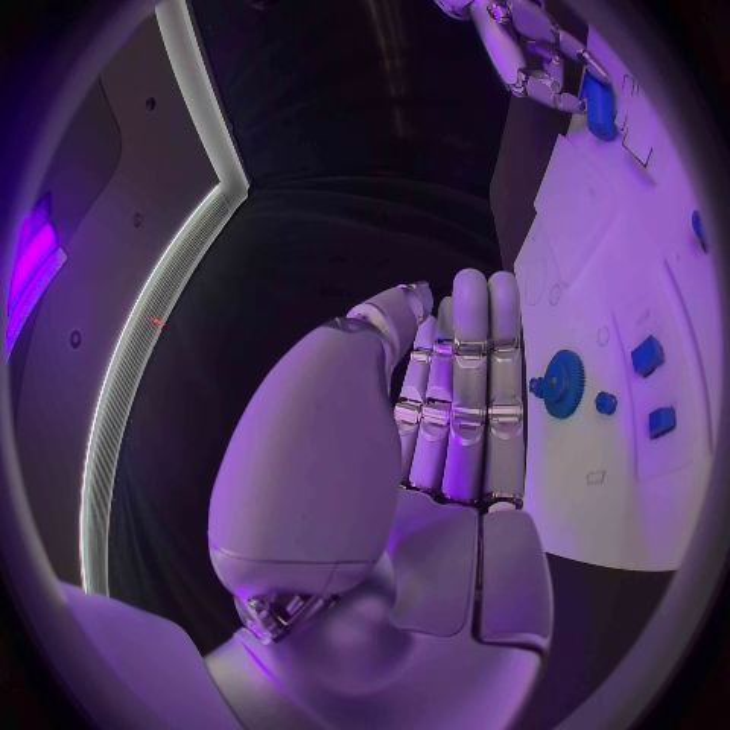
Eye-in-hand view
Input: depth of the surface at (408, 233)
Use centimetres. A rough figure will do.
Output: Close to 85 cm.
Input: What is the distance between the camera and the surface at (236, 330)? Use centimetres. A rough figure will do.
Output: Somewhere near 74 cm.
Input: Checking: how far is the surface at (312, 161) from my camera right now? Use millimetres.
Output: That's 1084 mm.
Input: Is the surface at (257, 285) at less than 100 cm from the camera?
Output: yep
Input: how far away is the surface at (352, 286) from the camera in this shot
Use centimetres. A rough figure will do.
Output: Roughly 76 cm from the viewpoint.
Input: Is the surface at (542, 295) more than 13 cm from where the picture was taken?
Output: yep
